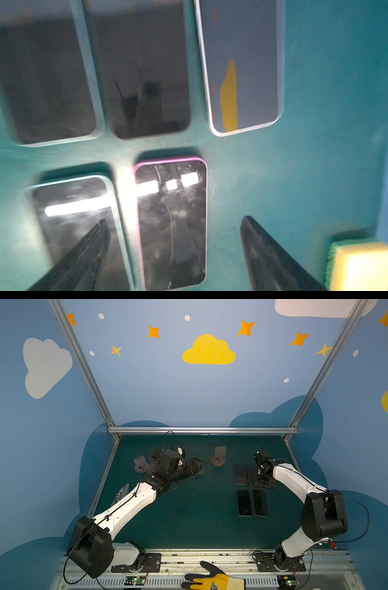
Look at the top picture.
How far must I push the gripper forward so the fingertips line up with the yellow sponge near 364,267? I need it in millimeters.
About 44 millimeters
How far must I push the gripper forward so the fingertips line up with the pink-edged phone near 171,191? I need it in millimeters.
About 60 millimeters
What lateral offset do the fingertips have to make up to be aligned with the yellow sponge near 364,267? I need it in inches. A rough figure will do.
9 inches to the right
